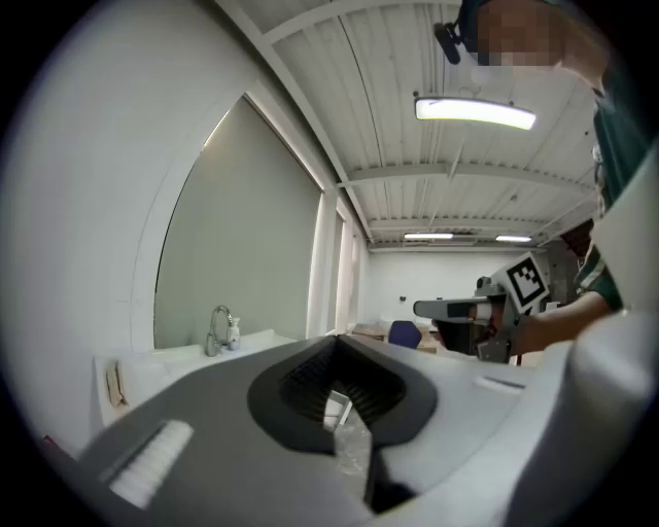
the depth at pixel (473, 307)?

15 centimetres

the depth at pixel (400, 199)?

271 centimetres

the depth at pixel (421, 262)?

435 centimetres

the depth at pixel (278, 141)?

124 centimetres

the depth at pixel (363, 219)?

332 centimetres

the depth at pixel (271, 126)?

109 centimetres

